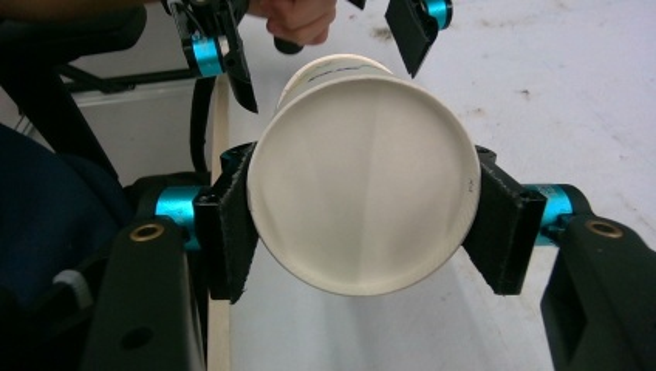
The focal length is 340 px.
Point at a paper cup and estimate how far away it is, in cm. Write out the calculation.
Pixel: (365, 170)
Edge pixels: (264, 133), (465, 234)
Span in the image = √((465 - 264)² + (234 - 133)²) = 225 px
Real span ≈ 5.8 cm
Distance = focal length × real span / span in the image = 340 × 5.8 / 225 = 8.8 cm
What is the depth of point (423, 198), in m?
0.088
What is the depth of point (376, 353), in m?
0.175
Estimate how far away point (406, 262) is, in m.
0.093
